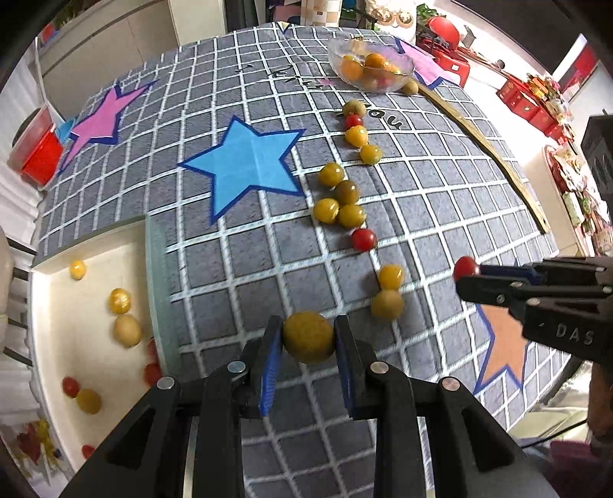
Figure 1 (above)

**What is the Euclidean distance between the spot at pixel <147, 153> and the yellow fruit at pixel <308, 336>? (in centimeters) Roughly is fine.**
It's about 26 cm.

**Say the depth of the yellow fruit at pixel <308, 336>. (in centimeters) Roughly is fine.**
Approximately 10 cm.

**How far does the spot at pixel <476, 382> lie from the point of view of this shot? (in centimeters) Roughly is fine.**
I'd say 16 cm.

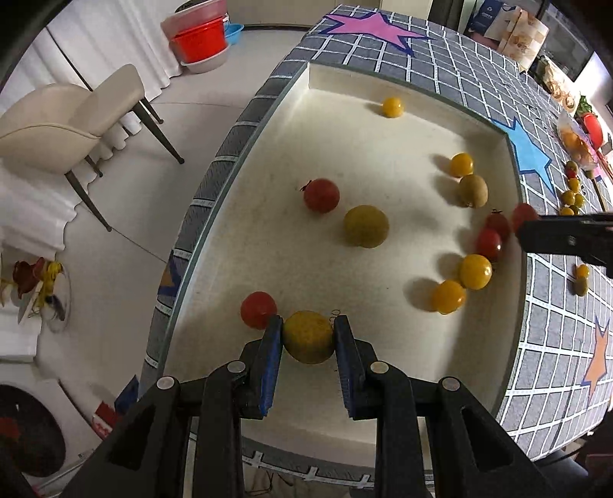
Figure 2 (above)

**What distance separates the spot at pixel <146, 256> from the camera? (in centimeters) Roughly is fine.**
It's 72 cm away.

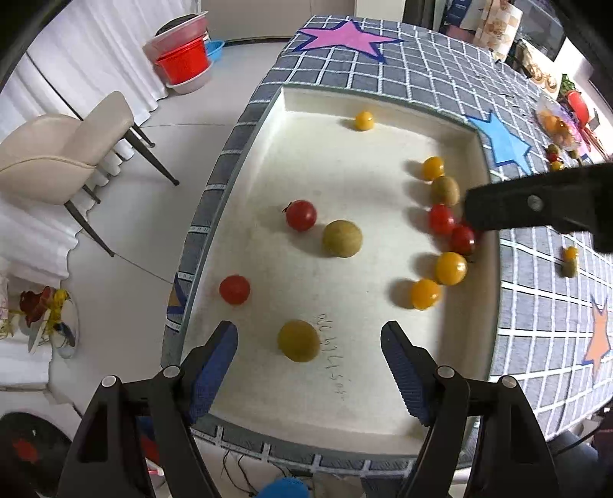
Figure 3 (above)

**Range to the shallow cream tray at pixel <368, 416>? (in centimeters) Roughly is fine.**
The shallow cream tray at pixel <368, 416> sits about 14 cm away.

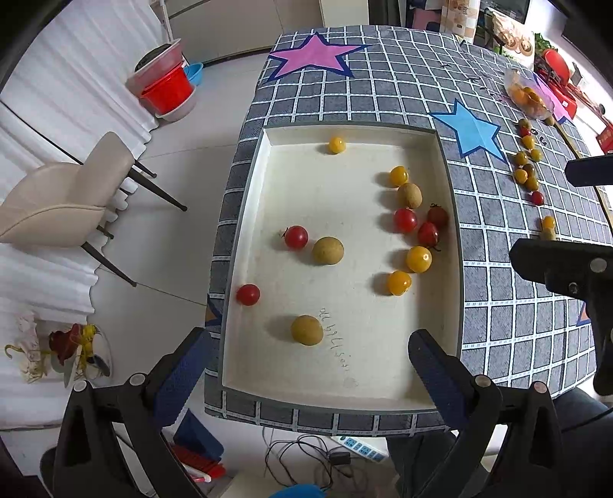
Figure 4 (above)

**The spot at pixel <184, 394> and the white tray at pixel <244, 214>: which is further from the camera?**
It's the white tray at pixel <244, 214>.

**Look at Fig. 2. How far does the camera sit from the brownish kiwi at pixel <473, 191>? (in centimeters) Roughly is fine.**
The camera is 14 cm from the brownish kiwi at pixel <473, 191>.

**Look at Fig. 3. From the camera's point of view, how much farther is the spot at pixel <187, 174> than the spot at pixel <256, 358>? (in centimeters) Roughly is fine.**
Depth difference is 70 cm.

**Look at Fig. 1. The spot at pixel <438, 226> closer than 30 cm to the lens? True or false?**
true

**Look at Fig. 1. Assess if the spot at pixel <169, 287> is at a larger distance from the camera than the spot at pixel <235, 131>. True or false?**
false

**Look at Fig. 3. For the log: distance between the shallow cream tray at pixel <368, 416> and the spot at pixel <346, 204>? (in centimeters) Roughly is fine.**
The distance is about 16 cm.

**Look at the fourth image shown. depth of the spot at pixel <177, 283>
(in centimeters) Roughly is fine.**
The camera is 85 cm from the spot at pixel <177, 283>.

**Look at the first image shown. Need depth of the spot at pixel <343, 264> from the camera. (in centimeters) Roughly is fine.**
18 cm.

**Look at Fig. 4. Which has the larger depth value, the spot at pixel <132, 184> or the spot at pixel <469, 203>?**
The spot at pixel <132, 184> lies farther out.

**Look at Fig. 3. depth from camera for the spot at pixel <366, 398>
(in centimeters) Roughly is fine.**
Somewhere near 14 cm.

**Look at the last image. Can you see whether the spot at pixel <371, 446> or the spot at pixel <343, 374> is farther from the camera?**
It's the spot at pixel <371, 446>.

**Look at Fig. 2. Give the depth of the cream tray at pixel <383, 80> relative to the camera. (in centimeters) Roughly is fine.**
I'd estimate 16 cm.

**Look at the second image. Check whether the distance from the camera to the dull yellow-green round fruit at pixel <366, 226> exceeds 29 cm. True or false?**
false

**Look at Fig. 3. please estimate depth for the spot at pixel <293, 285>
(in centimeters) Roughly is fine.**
It's about 16 cm away.

